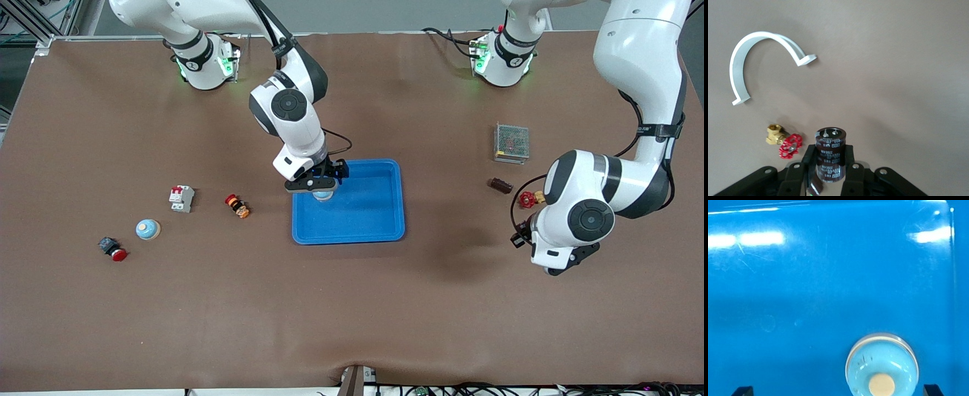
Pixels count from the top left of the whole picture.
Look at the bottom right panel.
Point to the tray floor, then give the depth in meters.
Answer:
[767,277], 0.269 meters

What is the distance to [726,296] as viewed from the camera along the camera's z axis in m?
0.28

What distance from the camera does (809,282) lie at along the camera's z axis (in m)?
0.26

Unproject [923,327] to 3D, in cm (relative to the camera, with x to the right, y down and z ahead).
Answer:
(7.5, 2.6, 25.0)

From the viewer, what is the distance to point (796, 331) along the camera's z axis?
0.27 metres

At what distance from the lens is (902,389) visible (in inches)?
8.84

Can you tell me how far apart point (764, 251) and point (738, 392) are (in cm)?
15.3

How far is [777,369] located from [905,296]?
0.14 metres

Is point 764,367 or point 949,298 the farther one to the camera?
point 764,367

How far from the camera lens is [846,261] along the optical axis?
0.839 ft

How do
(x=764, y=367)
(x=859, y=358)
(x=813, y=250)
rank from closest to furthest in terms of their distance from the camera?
1. (x=859, y=358)
2. (x=813, y=250)
3. (x=764, y=367)

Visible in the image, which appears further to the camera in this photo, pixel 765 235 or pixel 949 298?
pixel 765 235

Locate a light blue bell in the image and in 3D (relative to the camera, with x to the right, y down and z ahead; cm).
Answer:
[881,383], at (3.3, 6.5, 22.0)

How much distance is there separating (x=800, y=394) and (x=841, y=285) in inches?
4.38

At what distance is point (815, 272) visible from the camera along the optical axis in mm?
261

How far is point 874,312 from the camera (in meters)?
0.26

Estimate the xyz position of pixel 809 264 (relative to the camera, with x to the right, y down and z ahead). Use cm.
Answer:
(-2.6, -3.1, 26.2)

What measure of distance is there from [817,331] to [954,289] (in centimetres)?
12.8

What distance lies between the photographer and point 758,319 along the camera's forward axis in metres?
0.28
